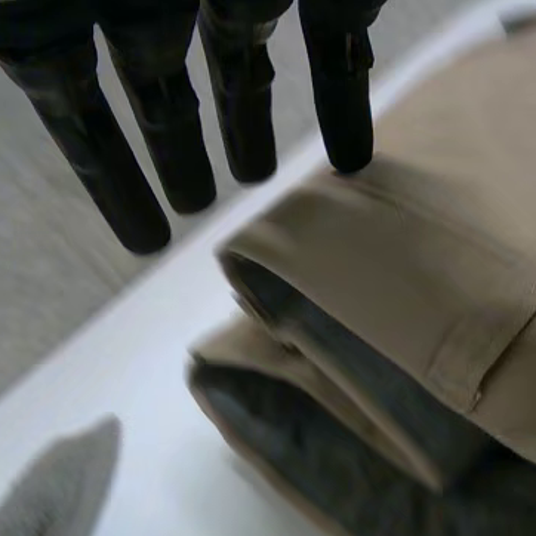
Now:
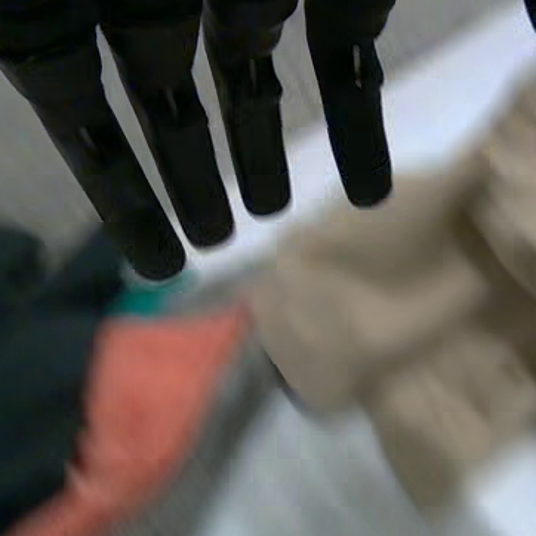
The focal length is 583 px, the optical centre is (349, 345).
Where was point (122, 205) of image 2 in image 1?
on the gripper
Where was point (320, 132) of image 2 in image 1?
[117, 306]
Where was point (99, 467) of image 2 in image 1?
out of view
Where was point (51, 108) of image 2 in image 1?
on the gripper
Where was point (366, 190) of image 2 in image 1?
moved
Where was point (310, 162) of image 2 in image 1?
[102, 346]
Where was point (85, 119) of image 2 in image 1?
on the gripper
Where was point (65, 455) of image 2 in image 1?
out of view
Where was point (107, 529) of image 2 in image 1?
out of view
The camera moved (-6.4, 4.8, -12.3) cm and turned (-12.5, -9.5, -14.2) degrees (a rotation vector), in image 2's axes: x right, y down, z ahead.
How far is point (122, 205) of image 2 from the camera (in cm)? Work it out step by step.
Same point in image 1: it moves with the camera, so can't triangulate
Depth by eye ~ 11.7 cm
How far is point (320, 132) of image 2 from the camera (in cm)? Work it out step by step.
Same point in image 1: (117, 306)
Lens distortion: small
Without the rotation = (117, 306) rotated by (12.5, 9.5, 14.2) degrees = (246, 136)
Shift in x = 246 - 320 = -74 px
Pixels from centre = 246 - 349 = -103 px
Depth = (focal length * move right - pixels from centre * move ahead) / shift = (583 * (-6.4) - (-103) * (-12.3)) / (-74) = (-3731.2 - 1266.9) / (-74) = -4998.1 / (-74) = 67.5 cm
